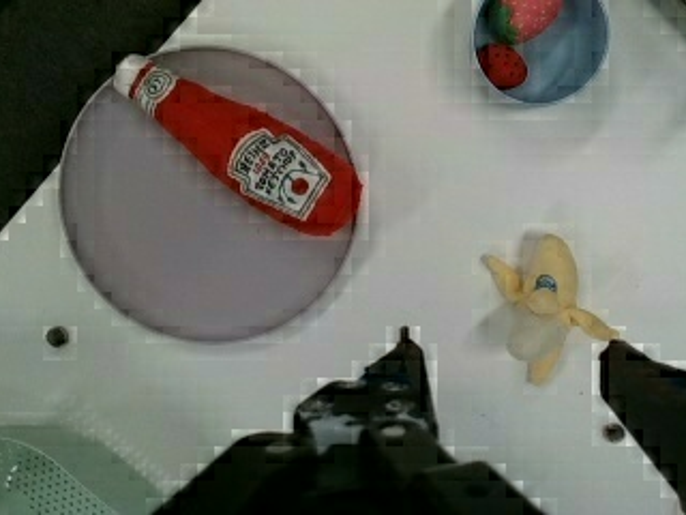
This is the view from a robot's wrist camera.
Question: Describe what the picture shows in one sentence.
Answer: A black robot gripper hovers over a white surface holding a round plate with a red ketchup bottle on it, a peeled toy banana, a blue bowl with strawberries and part of a green basket.

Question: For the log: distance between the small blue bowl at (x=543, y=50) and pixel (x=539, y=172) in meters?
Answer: 0.101

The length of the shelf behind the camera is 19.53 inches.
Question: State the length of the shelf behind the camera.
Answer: 19.53 inches

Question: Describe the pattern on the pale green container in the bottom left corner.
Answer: Rows of small dark holes

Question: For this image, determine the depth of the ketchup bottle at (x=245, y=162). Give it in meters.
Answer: 0.516

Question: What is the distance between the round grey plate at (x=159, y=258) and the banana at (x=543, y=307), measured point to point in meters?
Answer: 0.321

